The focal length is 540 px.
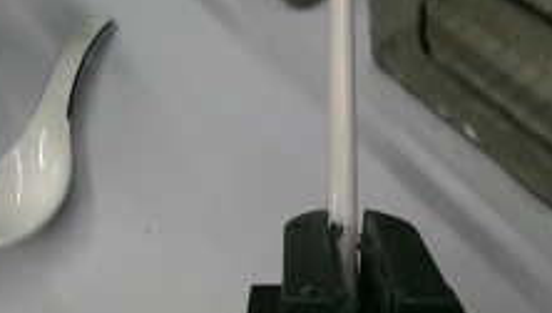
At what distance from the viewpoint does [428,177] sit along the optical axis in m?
0.206

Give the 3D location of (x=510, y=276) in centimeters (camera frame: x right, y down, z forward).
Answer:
(8.1, 4.1, 18.0)

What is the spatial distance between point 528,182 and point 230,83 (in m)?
0.134

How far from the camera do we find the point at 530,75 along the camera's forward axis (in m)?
0.161

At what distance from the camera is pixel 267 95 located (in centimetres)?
24.5

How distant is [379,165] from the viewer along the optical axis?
0.703 ft

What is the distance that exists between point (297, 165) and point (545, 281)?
102 millimetres

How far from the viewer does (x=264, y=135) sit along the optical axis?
0.766ft

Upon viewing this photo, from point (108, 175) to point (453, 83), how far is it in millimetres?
148

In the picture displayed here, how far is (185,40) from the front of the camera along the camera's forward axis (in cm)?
27.3

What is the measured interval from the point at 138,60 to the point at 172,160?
64 millimetres

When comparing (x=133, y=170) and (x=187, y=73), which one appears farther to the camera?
(x=187, y=73)

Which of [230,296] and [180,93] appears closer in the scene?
[230,296]

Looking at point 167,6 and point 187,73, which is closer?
point 187,73

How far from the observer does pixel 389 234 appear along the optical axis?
8.9cm

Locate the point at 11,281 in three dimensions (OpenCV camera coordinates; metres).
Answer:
(-0.109, 0.052, 0.222)

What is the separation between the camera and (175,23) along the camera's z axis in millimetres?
281

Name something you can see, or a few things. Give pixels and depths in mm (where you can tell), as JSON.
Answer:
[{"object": "white ceramic spoon", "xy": [26, 177], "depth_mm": 247}, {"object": "long white chopstick", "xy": [341, 65]}]
